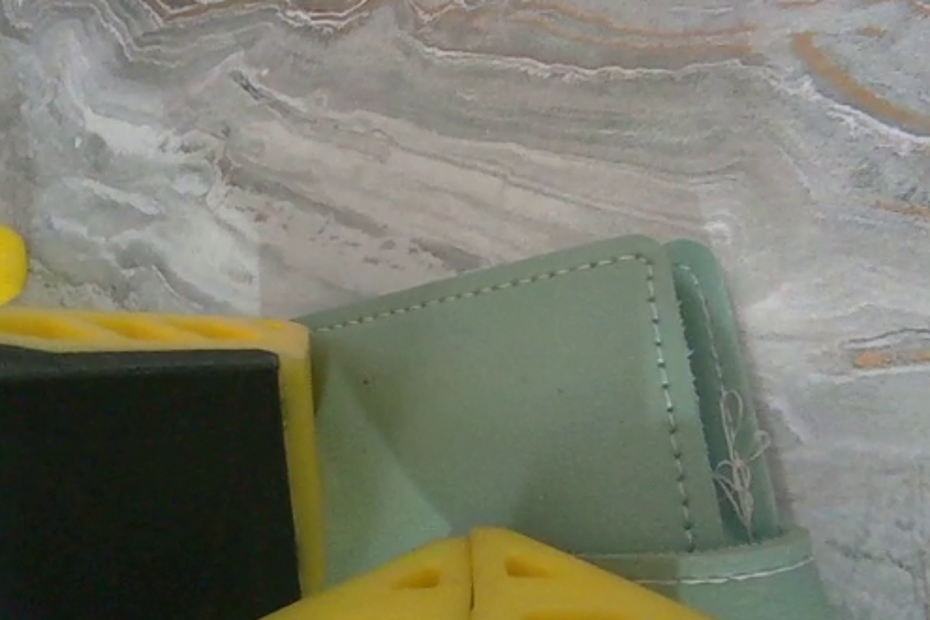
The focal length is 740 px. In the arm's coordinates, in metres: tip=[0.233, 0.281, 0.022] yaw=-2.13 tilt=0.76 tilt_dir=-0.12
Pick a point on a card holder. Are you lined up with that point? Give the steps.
Card holder: pixel (519, 393)
Spot straight below the gripper: (499, 568)
Error right in the picture ≈ 0.005 m
Error up in the picture ≈ 0.023 m
Picture right, in the arm's axes = (cos(yaw), sin(yaw)) = (cos(-2.13), sin(-2.13)) = (-0.531, -0.848)
Picture up, in the arm's axes = (-sin(yaw), cos(yaw)) = (0.848, -0.531)
Move = error right × picture right + error up × picture up = 0.005 × (-0.531, -0.848) + 0.023 × (0.848, -0.531) = (0.017, -0.016) m
New position = tip + move = (0.233, 0.281) + (0.017, -0.016) = (0.250, 0.265) m
Length of the move = √(0.017² + (-0.016)²) = 0.023 m
Lined up (within 0.02 m)? 0.023 ≥ 0.02, so no
